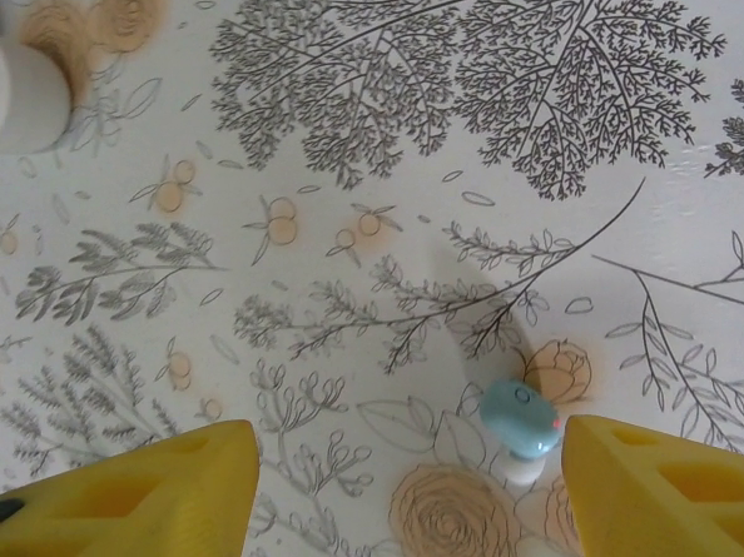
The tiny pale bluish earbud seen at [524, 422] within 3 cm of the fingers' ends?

nope

